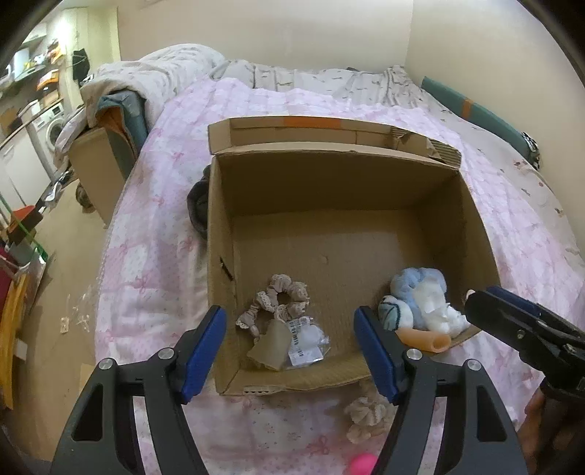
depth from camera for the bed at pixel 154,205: about 28.3cm
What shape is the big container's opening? Roughly rectangular
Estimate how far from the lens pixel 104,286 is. about 24.4cm
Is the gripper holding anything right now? No, its black fingers are open with nothing gripped between them.
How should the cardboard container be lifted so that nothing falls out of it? Keep it level, supporting the bottom
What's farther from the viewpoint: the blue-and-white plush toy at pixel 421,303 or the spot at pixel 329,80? the spot at pixel 329,80
